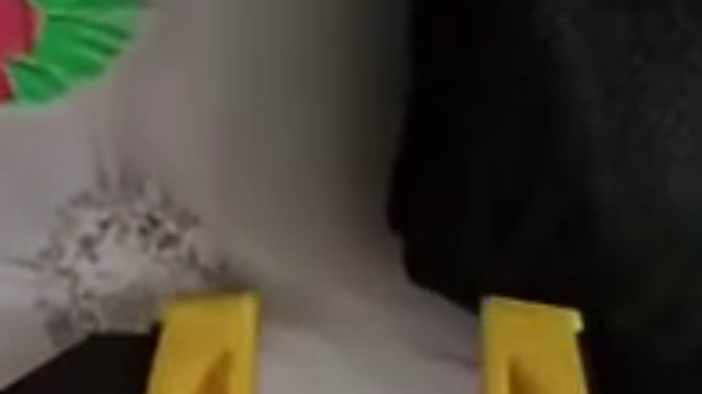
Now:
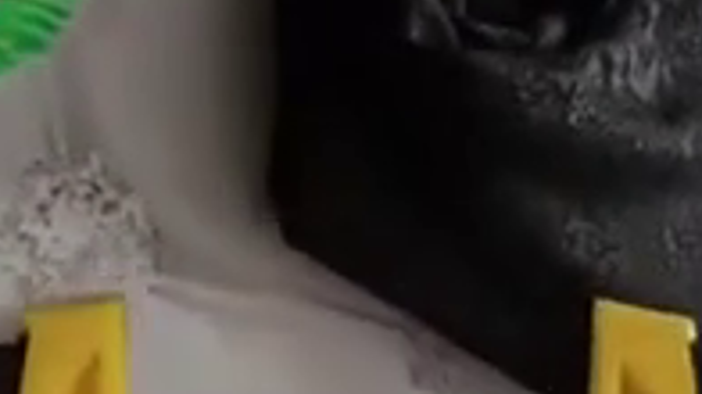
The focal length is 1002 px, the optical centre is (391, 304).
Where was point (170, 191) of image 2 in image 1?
[244, 222]
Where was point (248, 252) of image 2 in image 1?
[335, 291]
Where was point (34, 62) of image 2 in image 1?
[88, 87]
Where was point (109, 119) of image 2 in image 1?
[173, 147]
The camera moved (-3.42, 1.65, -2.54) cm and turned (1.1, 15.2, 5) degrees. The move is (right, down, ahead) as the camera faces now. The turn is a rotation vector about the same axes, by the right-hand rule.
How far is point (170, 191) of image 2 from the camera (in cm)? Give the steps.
In image 1: (244, 222)
Lens distortion: small
With the camera's turn undone = (244, 222) rotated by (-1.1, -15.2, -5) degrees = (-51, 262)
Shift in x = -51 - 170 = -221 px
Pixels from centre = -51 - 391 = -442 px
Depth = (focal length * move right - pixels from centre * move ahead) / shift = (1002 * (-3.42) - (-442) * (-2.54)) / (-221) = (-3426.84 - 1122.68) / (-221) = -4549.52 / (-221) = 20.6 cm
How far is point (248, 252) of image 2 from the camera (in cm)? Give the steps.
In image 1: (335, 291)
Lens distortion: small
With the camera's turn undone = (335, 291) rotated by (-1.1, -15.2, -5) degrees = (58, 327)
Shift in x = 58 - 248 = -190 px
Pixels from centre = 58 - 391 = -333 px
Depth = (focal length * move right - pixels from centre * move ahead) / shift = (1002 * (-3.42) - (-333) * (-2.54)) / (-190) = (-3426.84 - 845.82) / (-190) = -4272.66 / (-190) = 22.5 cm
